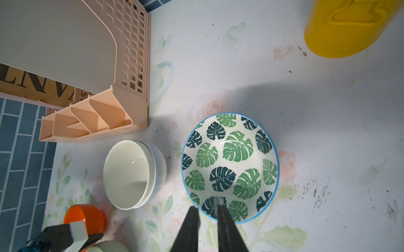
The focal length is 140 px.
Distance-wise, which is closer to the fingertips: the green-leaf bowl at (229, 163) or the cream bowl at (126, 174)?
The green-leaf bowl.

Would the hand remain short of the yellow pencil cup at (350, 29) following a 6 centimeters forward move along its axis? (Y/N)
Y.

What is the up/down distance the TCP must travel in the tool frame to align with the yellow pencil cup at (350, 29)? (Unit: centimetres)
Up 11 centimeters.

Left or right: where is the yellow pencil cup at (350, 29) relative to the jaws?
Right.

